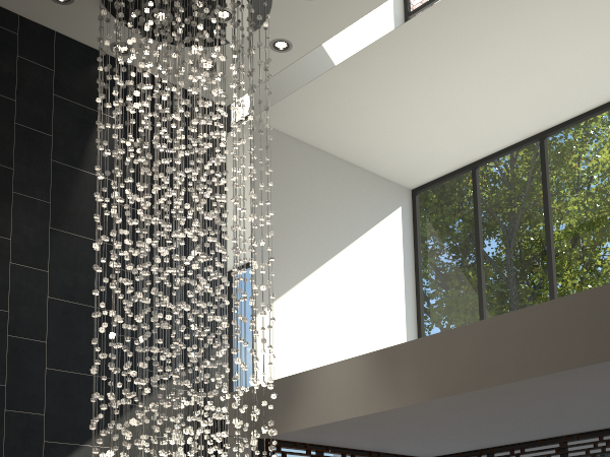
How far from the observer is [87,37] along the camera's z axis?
7.89 metres

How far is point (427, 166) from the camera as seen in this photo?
32.5 feet

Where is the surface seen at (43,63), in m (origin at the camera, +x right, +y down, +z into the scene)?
(-2.04, -1.23, 7.64)

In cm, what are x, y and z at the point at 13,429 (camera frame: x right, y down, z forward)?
(-211, 144, 639)

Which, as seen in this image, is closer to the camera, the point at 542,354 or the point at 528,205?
the point at 542,354

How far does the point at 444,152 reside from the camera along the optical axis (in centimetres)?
962

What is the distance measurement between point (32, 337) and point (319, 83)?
3.47 meters

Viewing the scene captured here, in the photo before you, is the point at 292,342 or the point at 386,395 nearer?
the point at 386,395

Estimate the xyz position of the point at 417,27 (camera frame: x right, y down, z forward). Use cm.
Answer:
(93, -159, 771)

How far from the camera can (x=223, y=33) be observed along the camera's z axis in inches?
283

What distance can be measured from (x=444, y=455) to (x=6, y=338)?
456 cm

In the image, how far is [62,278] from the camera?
708cm

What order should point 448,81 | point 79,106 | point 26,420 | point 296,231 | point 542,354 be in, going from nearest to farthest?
point 542,354
point 26,420
point 79,106
point 448,81
point 296,231

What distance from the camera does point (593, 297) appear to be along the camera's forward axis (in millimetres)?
5558

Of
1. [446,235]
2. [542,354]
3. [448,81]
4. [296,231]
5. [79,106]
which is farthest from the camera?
[446,235]

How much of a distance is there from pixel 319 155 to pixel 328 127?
0.44 meters

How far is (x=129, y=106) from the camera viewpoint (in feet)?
22.9

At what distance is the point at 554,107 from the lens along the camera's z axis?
8785 mm

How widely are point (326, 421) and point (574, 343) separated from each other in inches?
94.0

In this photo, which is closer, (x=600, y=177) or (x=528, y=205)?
(x=600, y=177)

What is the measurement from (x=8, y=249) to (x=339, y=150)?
3.85 m

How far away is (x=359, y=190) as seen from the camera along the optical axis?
9.79 m

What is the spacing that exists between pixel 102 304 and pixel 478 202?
15.1 ft
